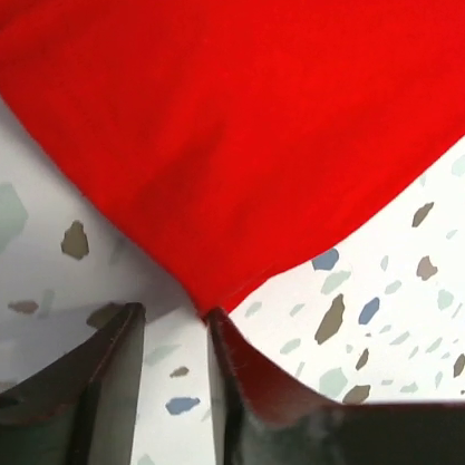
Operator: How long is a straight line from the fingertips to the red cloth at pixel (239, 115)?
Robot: approx. 6.9 centimetres
